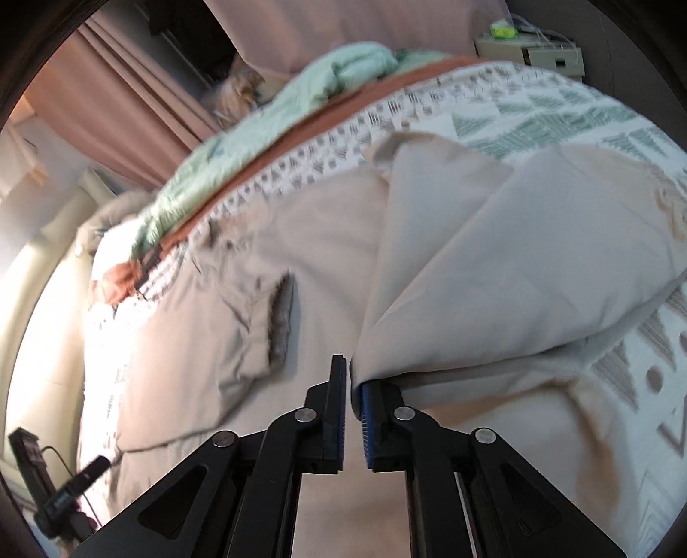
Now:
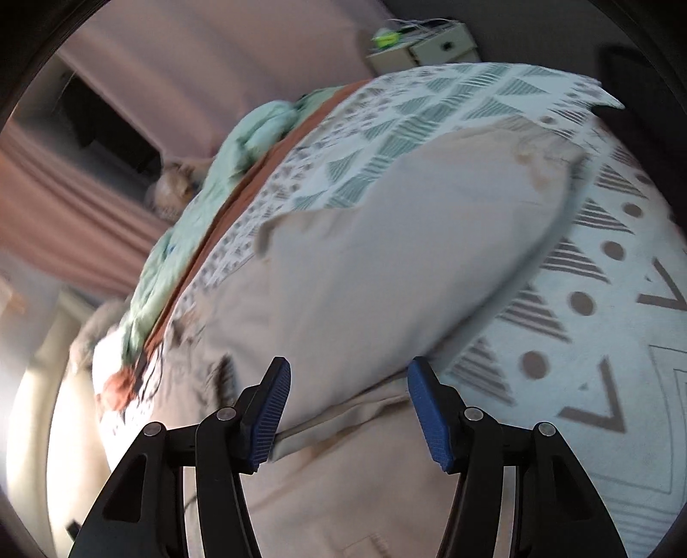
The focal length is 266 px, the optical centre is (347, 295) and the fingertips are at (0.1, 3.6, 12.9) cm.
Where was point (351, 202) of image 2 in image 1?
[497, 160]
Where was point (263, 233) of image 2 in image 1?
[390, 145]
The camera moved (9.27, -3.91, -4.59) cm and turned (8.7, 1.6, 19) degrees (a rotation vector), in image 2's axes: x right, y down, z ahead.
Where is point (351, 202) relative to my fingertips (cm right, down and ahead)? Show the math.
Same point in image 1: (497, 160)
Lens distortion: too large to triangulate
Depth ≈ 30.6 cm
Right of the camera ≈ 0.5 cm
Down from the camera ≈ -11.2 cm
Offset = (right, down, depth) - fingertips = (0.5, -11.2, 30.6) - (0.1, 3.6, 12.9) = (0.4, -14.8, 17.7) cm
Would the fingertips close on that exact spot? no
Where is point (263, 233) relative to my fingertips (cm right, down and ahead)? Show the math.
Same point in image 1: (390, 145)
Lens distortion: large, but it has little effect on this depth
Corrected for the turn = (390, 145) rotated by (-8.7, -1.6, -19) degrees = (339, 190)
Shift in x = 339 - 263 = 76 px
Pixels from centre = 339 - 347 = -8 px
Depth = (focal length · move right - pixels from centre · move ahead) / shift = (266 · 9.27 - (-8) · (-4.59)) / 76 = (2465.82 - 36.72) / 76 = 2429.1 / 76 = 32.0 cm
Right of the camera ≈ -10.7 cm
Down from the camera ≈ -7.9 cm
Offset = (right, down, depth) - fingertips = (-10.7, -7.9, 32.0) - (0.1, 3.6, 12.9) = (-10.8, -11.5, 19.1) cm
Would the fingertips close on that exact spot? no
